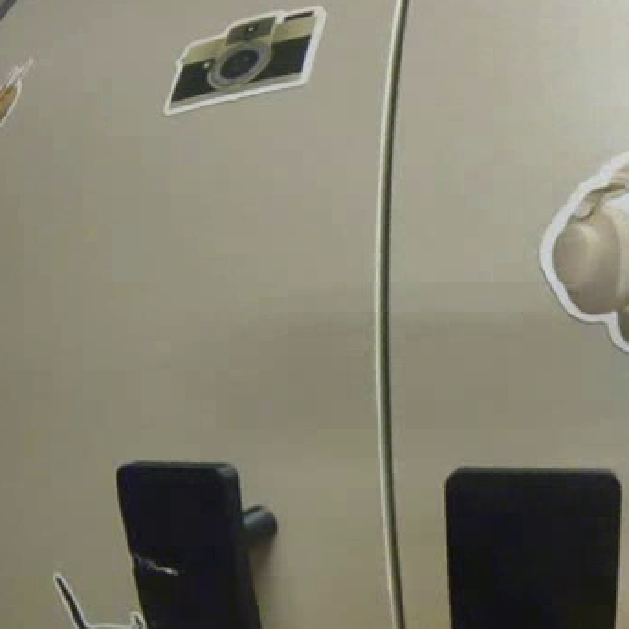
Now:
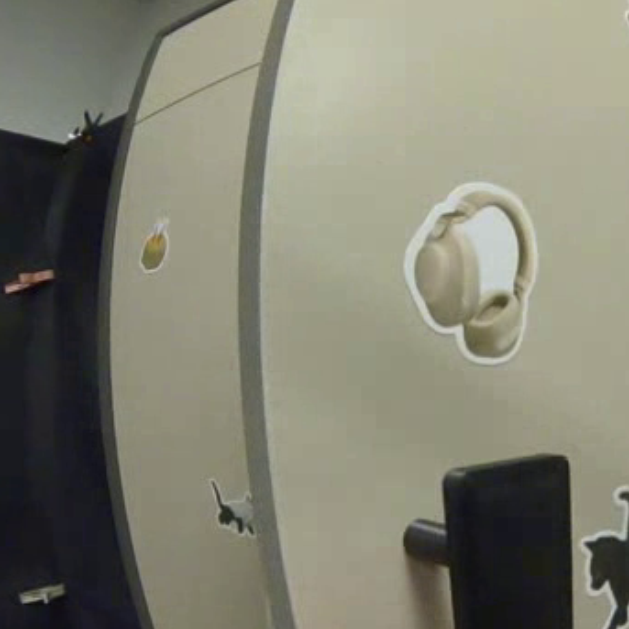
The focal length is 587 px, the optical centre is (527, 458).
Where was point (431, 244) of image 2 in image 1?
moved
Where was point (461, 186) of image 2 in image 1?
moved
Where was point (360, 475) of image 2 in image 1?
moved
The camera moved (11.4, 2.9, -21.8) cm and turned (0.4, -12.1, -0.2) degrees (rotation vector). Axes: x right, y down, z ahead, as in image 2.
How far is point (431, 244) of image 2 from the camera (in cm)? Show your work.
In image 1: it moved, so can't triangulate
Depth by eye ≈ 14.5 cm
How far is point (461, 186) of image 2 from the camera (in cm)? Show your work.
In image 1: it moved, so can't triangulate
Depth by eye ≈ 15.0 cm
